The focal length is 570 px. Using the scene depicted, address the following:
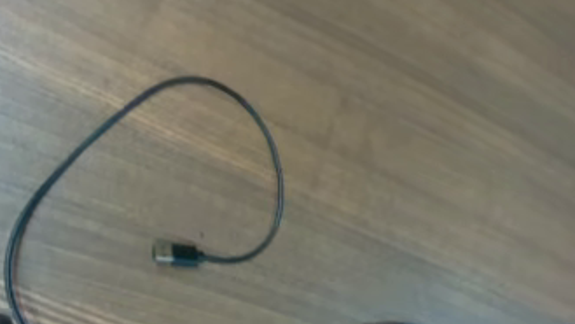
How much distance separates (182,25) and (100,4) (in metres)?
0.060

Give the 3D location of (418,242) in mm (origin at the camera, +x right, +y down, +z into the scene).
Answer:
(109, 67, 472)

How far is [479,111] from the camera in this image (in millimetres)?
537

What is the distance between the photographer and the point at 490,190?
0.520m

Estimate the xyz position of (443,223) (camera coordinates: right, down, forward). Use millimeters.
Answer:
(134, 53, 488)

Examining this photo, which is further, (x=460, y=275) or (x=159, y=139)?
(x=460, y=275)

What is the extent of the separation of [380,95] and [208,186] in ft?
0.578

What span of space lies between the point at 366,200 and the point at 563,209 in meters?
0.232

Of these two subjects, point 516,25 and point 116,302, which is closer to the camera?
point 116,302

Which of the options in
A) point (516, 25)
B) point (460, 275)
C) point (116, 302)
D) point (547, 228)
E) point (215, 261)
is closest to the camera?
point (116, 302)

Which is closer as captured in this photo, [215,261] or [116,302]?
[116,302]

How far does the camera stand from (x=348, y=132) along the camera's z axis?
467 mm

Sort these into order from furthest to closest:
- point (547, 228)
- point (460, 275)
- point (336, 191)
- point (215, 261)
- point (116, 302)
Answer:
1. point (547, 228)
2. point (460, 275)
3. point (336, 191)
4. point (215, 261)
5. point (116, 302)

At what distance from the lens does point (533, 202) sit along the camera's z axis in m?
0.541

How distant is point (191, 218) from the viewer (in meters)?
0.395

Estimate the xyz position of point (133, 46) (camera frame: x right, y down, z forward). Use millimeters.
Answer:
(-110, -82, 404)

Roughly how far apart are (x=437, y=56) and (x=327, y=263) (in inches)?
9.01

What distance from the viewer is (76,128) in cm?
37.4

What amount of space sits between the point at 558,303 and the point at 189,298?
0.351 meters

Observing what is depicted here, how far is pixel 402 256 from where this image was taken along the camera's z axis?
0.462 meters

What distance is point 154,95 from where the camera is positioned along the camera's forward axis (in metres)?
0.403

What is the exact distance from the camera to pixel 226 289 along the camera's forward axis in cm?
39.4
